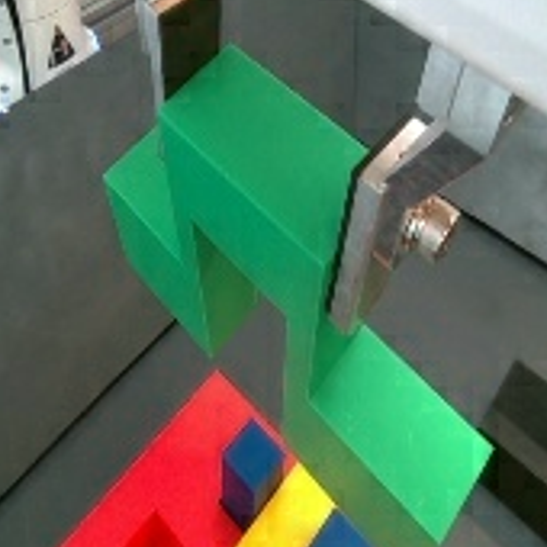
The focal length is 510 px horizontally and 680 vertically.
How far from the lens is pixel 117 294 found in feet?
1.548

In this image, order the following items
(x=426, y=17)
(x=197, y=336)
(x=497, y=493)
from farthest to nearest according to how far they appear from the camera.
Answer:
(x=497, y=493)
(x=197, y=336)
(x=426, y=17)

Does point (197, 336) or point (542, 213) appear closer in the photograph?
point (197, 336)

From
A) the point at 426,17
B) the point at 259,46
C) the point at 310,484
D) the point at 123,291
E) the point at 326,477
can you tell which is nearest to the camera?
the point at 426,17

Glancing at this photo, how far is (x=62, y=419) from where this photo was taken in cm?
43.4

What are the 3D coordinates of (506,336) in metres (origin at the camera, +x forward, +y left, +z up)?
(0.536, -0.239, -0.049)

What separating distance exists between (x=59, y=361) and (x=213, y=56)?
33.4cm

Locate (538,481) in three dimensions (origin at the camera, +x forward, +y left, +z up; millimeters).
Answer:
(401, -206, -122)

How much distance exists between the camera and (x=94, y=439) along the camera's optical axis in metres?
0.440

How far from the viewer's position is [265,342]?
0.512 m

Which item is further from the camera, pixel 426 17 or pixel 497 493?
pixel 497 493

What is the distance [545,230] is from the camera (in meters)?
0.588

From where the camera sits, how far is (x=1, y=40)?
1.795 ft

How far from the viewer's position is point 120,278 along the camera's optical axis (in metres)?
0.475

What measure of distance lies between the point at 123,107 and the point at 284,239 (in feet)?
1.284

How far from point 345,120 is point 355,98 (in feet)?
0.103

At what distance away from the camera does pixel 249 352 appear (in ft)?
1.652

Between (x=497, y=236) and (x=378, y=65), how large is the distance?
0.223 m

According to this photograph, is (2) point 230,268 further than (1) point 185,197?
Yes

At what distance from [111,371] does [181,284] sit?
27.6 cm

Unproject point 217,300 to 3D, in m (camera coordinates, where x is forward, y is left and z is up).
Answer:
(0.222, 0.025, -0.009)

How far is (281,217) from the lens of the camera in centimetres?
14.1

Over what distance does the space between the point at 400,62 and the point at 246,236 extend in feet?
1.884
